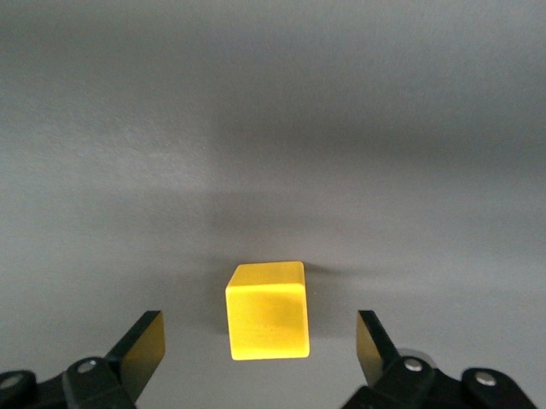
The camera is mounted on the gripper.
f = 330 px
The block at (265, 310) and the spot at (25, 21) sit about 26.2 cm from each other.
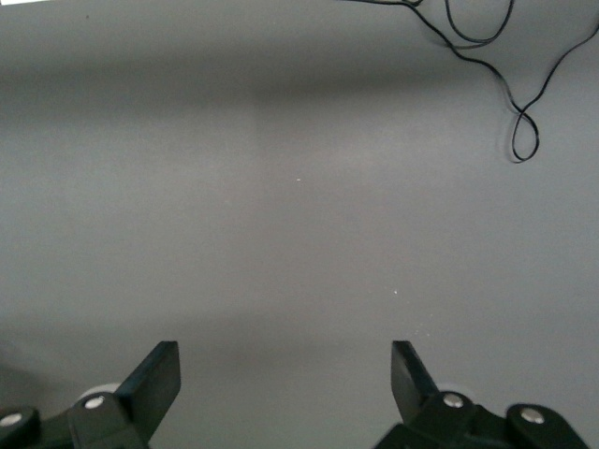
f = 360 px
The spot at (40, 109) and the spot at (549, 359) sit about 89.6 cm from each other.
